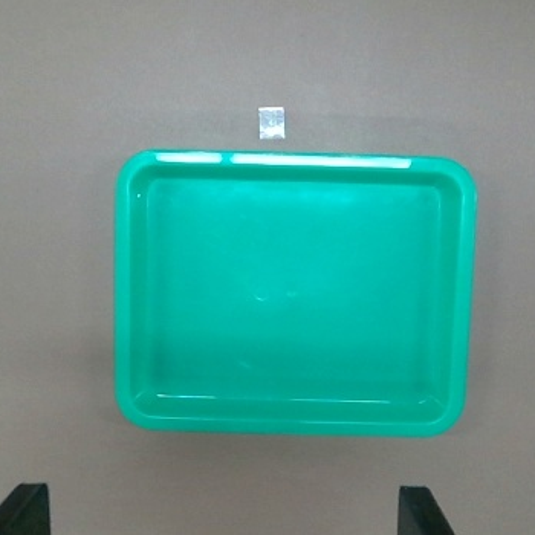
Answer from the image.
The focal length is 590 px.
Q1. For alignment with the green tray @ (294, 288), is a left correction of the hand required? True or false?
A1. false

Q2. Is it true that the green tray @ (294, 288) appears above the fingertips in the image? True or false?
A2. true

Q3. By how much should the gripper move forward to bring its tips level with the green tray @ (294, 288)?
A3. ~423 millimetres

